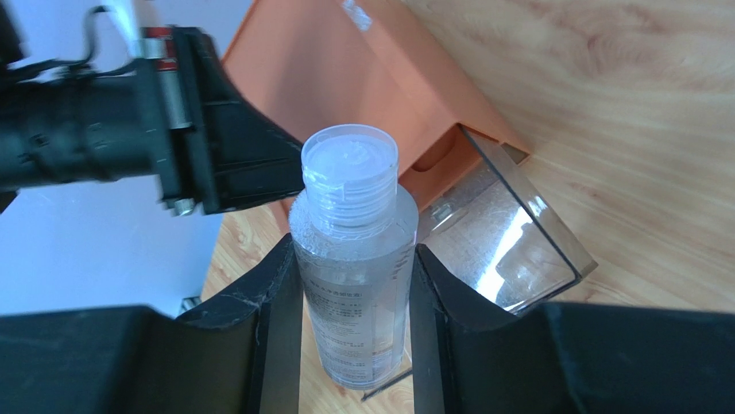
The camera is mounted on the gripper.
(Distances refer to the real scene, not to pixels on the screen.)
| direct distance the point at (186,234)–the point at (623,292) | 64 centimetres |
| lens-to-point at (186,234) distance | 66 centimetres |
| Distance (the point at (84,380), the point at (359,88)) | 23 centimetres |
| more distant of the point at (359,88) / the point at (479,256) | the point at (479,256) |
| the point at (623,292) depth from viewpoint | 27 centimetres |
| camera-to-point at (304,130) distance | 28 centimetres |
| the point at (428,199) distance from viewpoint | 29 centimetres |
